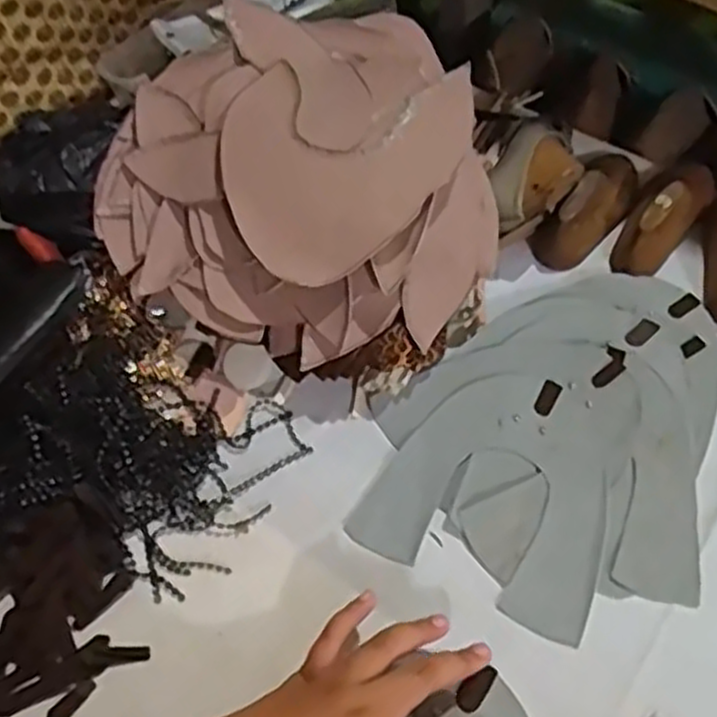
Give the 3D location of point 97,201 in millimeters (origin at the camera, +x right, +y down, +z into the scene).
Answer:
(-191, -115, 577)

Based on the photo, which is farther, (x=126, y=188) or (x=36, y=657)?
(x=126, y=188)

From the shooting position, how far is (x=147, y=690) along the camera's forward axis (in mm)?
447

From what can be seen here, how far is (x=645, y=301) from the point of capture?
608 mm

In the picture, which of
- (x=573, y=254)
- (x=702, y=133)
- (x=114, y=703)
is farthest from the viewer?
(x=702, y=133)

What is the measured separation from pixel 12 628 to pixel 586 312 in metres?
0.440

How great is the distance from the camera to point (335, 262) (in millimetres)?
495

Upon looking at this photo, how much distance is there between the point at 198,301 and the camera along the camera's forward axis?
0.549 m

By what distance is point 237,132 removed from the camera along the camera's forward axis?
530mm

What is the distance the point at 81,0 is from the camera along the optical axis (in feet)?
2.169

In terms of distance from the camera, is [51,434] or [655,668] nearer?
[655,668]

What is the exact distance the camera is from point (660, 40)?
3.566 ft

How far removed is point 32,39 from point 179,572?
455 mm

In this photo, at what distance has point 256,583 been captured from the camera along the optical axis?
0.488 metres

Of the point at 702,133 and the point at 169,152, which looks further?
the point at 702,133

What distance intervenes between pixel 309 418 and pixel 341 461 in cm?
4.0

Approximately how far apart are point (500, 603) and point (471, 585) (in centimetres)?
2.0

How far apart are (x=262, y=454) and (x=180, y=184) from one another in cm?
20.3

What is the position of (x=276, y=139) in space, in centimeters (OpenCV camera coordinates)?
(-5.3, -14.3, 51.5)

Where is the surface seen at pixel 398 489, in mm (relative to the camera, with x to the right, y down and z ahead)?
(27, 87, 527)

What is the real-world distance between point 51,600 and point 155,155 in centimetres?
31.1

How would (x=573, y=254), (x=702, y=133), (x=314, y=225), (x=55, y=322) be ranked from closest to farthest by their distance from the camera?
(x=314, y=225)
(x=55, y=322)
(x=573, y=254)
(x=702, y=133)

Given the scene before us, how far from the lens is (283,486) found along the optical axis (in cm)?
52.8
